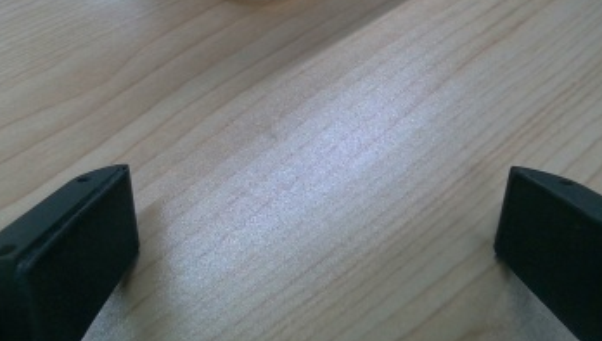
Q1. Say how far the spot at 483,269 is from the spot at 286,262. I need it in centimeters. Answer in JSON.
A1. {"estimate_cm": 5.1}

Q2. How far is the spot at 255,51 from me, looking through this camera (centimeters)? Answer in JSON.
A2. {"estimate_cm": 12.7}

Q3. distance from camera to the spot at 533,322 (centimeters)? Answer in JSON.
A3. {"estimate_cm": 9.4}

Q4. What's the distance to the spot at 492,201 from the camera position (centimeters)? Answer in JSON.
A4. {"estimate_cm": 10.7}

Q5. Range to the spot at 286,262 (centimeters)? Answer in JSON.
A5. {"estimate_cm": 9.9}

